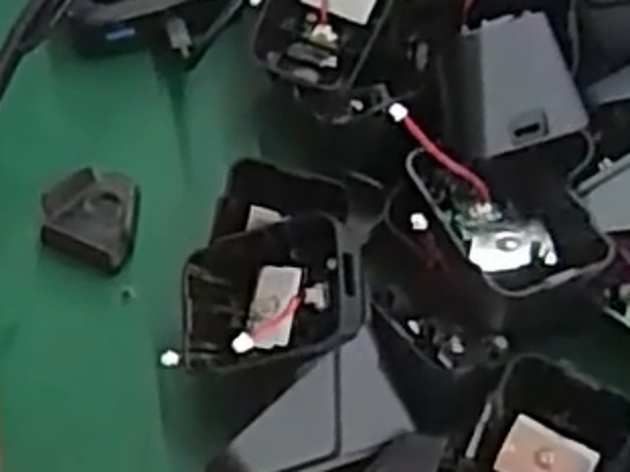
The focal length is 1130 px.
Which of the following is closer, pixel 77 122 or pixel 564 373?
pixel 564 373

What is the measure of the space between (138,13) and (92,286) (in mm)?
115

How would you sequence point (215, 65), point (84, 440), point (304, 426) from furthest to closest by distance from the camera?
point (215, 65)
point (84, 440)
point (304, 426)

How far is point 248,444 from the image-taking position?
0.347 metres

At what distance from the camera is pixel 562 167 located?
40.3cm

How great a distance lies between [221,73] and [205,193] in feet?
0.158

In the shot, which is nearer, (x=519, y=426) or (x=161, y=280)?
(x=519, y=426)

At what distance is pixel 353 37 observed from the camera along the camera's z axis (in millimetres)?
431

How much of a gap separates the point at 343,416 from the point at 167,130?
152 millimetres

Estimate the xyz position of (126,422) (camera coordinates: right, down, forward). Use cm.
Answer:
(-6.9, 6.9, 40.9)

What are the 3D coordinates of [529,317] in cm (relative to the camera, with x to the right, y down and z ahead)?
(7.1, 2.7, 38.6)

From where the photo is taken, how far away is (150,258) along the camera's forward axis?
0.422 meters

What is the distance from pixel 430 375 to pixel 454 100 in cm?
9.5

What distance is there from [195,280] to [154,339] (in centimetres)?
4.5

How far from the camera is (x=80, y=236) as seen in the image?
16.45 inches

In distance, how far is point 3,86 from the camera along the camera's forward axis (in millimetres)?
439

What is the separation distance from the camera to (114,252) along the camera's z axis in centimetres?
41.2

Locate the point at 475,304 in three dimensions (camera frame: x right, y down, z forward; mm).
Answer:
(54, 24, 388)

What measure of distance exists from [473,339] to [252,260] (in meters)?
0.080

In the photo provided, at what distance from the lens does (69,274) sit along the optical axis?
421 mm

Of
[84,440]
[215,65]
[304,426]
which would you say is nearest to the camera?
[304,426]

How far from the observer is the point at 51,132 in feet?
1.453

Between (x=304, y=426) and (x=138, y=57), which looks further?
(x=138, y=57)
